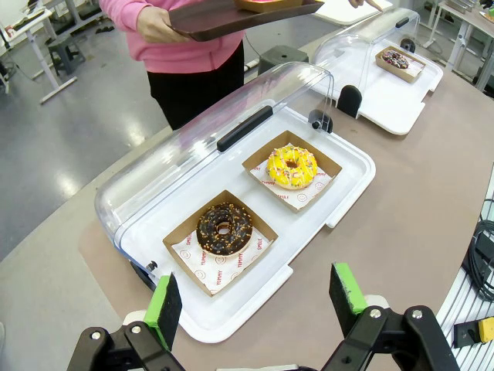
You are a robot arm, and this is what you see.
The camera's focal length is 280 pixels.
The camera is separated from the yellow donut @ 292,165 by 52.1 centimetres.
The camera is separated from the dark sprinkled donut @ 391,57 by 71.1 centimetres.
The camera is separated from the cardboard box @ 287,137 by 56.2 centimetres.
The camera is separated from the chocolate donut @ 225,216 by 46.3 centimetres.
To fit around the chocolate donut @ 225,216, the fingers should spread 9.1 centimetres.
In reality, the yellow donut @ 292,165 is 9.2 centimetres wide.
